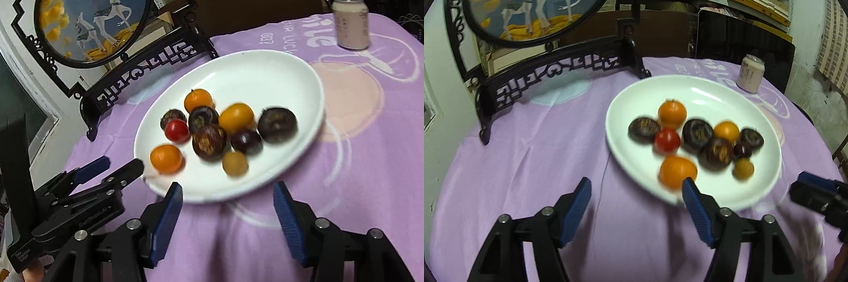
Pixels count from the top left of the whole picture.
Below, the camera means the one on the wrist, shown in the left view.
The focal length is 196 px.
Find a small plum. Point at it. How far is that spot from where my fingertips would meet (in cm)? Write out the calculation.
Where the fingertips would meet: pixel (230, 190), depth ≈ 12.9 cm
Small plum: pixel (246, 141), depth ≈ 19.2 cm
Ahead = object depth - fingertip depth = 19.2 - 12.9 = 6.3 cm
Right of the fingertips ≈ 1.6 cm
Down from the fingertips ≈ -3.2 cm
Straight-line distance = √(ahead² + right² + down²) = √(6.3² + 1.6² + (-3.2)²) = 7.2 cm
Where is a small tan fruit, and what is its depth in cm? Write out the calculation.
Position in the image: (235, 163)
Edges: (233, 151), (237, 177)
Span in pixels = √((237 - 233)² + (177 - 151)²) = 26 px
Actual span ≈ 2.5 cm
Depth = focal length × actual span / span in pixels = 196 × 2.5 / 26 = 18.8 cm
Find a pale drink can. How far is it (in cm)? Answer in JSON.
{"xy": [351, 23], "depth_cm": 22.8}
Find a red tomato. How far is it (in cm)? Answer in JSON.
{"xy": [177, 131], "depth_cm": 24.5}
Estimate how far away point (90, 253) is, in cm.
5.4
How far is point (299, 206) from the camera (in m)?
0.09
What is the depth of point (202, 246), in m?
0.16
